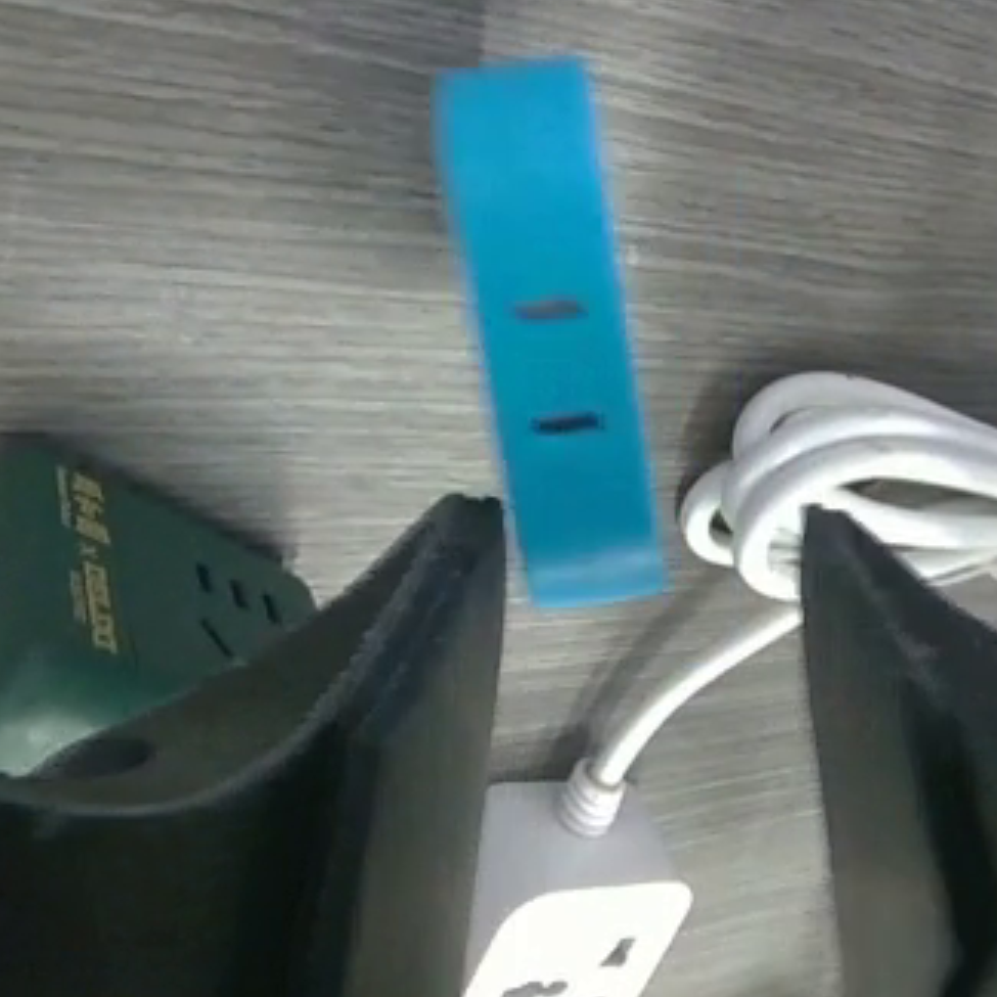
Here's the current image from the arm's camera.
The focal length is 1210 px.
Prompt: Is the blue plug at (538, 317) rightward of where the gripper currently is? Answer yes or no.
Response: No

